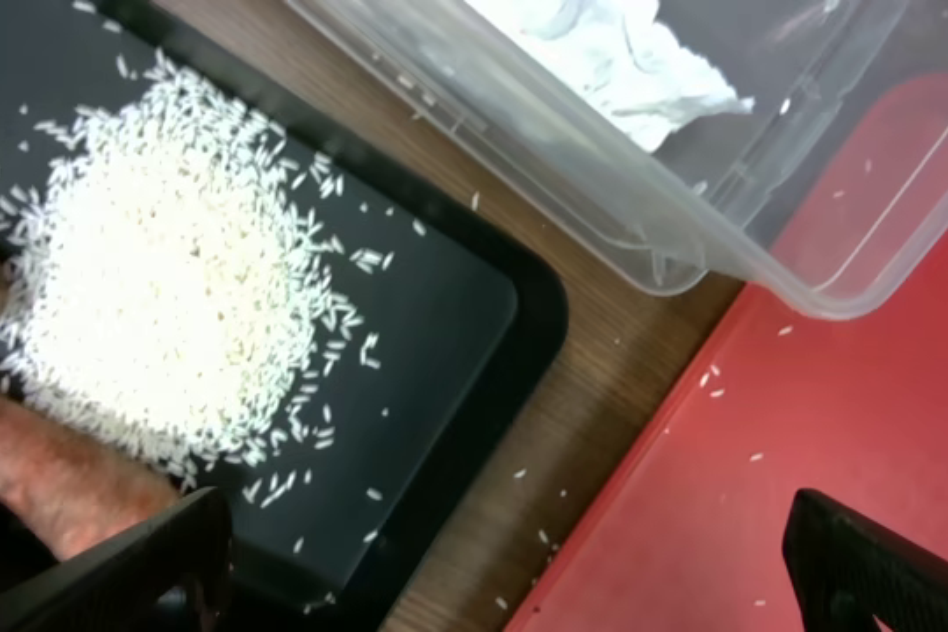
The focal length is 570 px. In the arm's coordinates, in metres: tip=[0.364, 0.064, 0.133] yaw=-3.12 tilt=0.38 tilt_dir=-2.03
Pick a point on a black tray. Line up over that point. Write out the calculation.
Black tray: at (471, 357)
Spot straight below the gripper: (448, 357)
Offset right in the image ~ 0.010 m
Offset up in the image ~ 0.001 m
Image right, in the arm's axes = (cos(yaw), sin(yaw)) = (cos(-3.12), sin(-3.12)) = (-1.000, -0.022)
Image up, in the arm's axes = (-sin(yaw), cos(yaw)) = (0.022, -1.000)
Move = offset right * image right + offset up * image up = 0.010 * (-1.000, -0.022) + 0.001 * (0.022, -1.000) = (-0.010, -0.001) m
New position = tip + move = (0.364, 0.064) + (-0.010, -0.001) = (0.354, 0.063) m
Distance to move = sqrt((-0.010)**2 + (-0.001)**2) = 0.010 m
Lined up to begin with (within 0.02 m)? 0.010 < 0.02, so yes
